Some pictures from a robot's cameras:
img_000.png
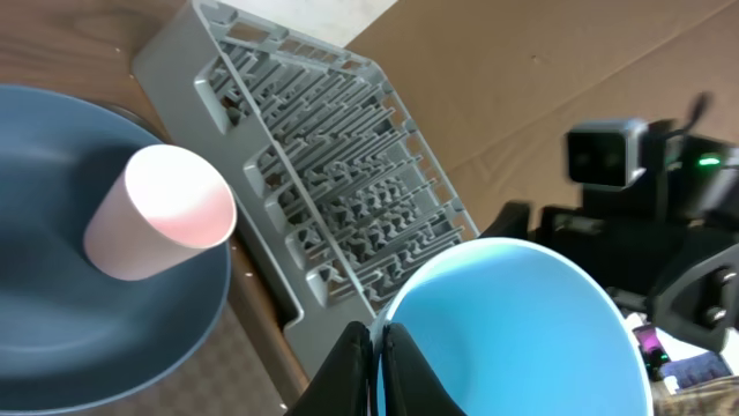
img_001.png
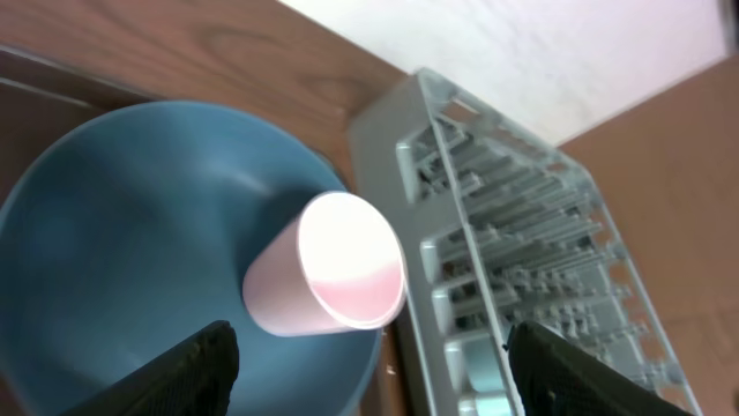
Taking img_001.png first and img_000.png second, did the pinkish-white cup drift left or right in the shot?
left
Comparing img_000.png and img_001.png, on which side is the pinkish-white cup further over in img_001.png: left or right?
right
